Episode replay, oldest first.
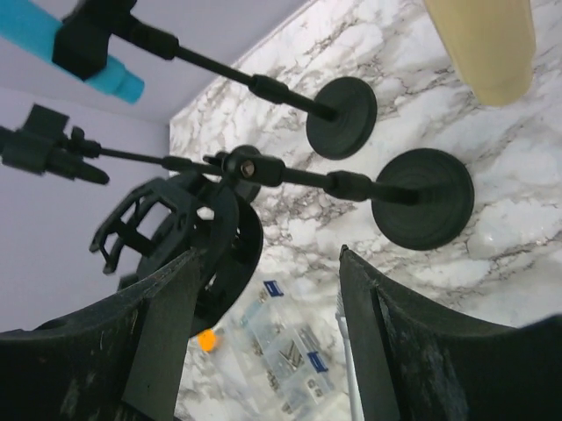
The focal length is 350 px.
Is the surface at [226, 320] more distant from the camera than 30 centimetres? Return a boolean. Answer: true
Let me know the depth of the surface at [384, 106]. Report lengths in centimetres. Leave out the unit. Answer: 41.8
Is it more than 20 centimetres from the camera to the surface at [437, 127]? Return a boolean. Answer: true
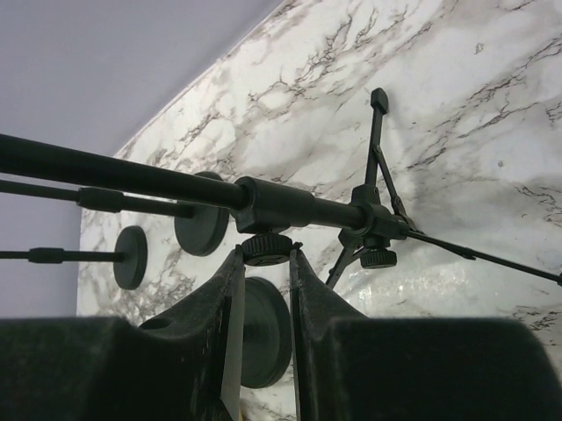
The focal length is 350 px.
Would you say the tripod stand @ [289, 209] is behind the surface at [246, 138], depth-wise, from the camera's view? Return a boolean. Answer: false
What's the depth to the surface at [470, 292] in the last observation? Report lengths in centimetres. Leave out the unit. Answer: 22.2
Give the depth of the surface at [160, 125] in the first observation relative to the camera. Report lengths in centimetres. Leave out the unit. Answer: 92.1
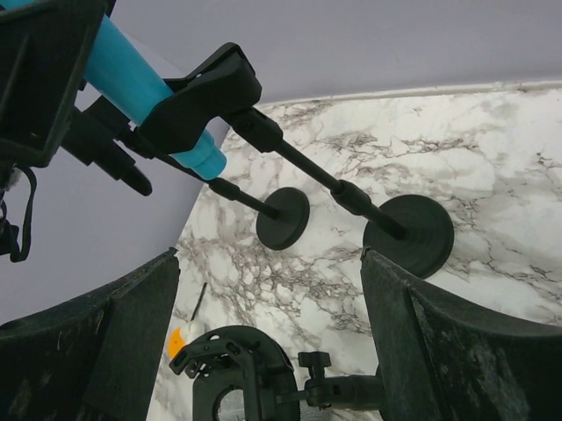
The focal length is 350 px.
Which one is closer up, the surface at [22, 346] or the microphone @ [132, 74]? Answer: surface at [22, 346]
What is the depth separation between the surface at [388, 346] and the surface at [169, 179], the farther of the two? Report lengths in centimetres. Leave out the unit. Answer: 70.4
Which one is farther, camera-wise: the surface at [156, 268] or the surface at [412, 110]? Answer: surface at [412, 110]
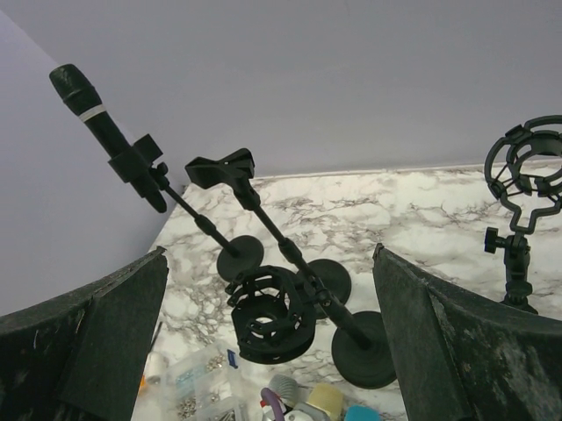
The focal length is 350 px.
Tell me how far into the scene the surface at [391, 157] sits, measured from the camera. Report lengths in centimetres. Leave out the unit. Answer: 69.1
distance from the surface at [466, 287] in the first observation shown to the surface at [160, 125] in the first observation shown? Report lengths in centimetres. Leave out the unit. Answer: 83.5
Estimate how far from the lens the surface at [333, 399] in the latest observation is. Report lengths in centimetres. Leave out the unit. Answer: 44.8
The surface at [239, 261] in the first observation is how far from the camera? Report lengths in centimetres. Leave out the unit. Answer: 18.0
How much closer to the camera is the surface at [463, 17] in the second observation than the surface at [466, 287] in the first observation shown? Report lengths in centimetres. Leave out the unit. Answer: 8.7
